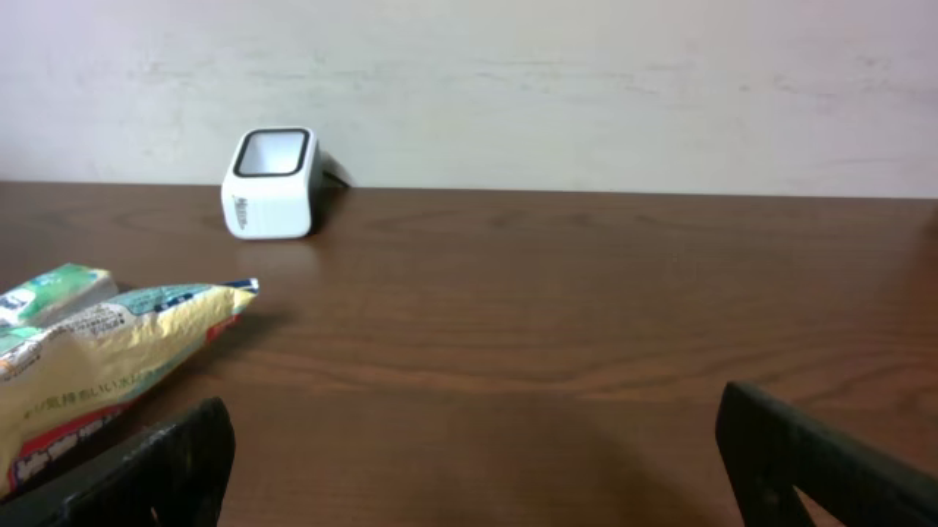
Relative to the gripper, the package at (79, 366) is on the left.
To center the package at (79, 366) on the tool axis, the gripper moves 0.204 m left and 0.083 m down.
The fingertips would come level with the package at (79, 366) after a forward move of 0.130 m.
